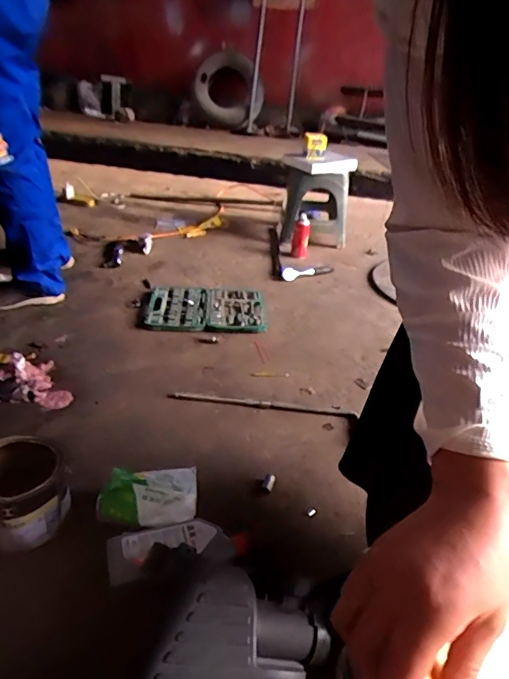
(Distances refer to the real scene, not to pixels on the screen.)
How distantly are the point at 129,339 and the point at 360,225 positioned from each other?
1285mm

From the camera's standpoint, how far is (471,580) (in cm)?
26.7

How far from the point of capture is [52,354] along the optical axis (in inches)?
53.73

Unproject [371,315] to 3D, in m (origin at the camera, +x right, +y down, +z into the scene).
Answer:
(0.410, -0.083, 1.647)

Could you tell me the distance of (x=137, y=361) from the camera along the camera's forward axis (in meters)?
1.35

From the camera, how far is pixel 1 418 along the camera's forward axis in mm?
1134

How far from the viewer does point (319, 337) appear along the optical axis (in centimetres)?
152.8

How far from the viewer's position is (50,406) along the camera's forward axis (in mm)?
1180

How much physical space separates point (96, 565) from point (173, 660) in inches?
11.89

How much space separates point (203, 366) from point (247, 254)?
82.2cm

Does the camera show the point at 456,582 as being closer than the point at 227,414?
Yes

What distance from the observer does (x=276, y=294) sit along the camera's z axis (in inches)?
68.05

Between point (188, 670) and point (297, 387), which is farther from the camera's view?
point (297, 387)

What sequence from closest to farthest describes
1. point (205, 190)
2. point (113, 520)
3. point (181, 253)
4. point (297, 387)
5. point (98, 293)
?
point (113, 520) < point (297, 387) < point (98, 293) < point (181, 253) < point (205, 190)

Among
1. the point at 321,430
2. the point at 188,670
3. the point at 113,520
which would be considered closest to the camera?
the point at 188,670

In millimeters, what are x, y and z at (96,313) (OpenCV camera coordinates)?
(-519, -86, 1537)

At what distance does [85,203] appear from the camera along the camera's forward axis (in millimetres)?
2510

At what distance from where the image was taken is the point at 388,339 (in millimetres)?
1511

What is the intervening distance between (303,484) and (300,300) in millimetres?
828

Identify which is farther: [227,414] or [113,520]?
[227,414]

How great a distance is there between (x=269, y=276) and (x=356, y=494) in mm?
982

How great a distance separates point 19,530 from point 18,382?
51.7cm

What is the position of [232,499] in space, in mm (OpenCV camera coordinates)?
(-43, 321, 940)
